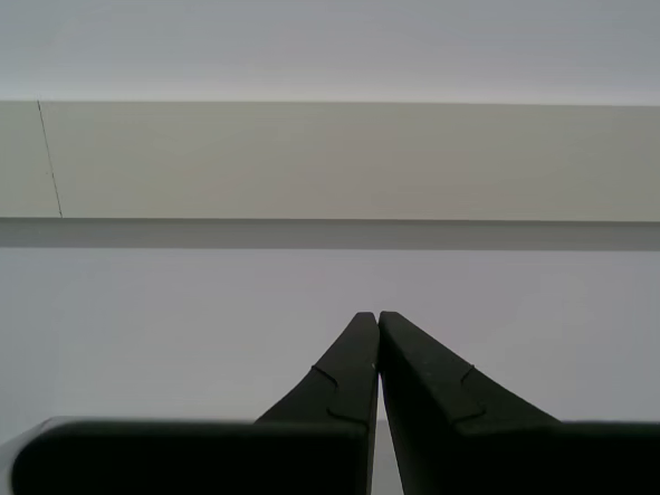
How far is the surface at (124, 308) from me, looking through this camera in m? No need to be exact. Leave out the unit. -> 0.48
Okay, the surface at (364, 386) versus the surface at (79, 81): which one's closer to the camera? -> surface at (364, 386)
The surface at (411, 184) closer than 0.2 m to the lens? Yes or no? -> No.
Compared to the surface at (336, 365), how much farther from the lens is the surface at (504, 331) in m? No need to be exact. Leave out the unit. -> 0.41
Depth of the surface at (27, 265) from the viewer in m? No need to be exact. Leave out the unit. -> 0.47
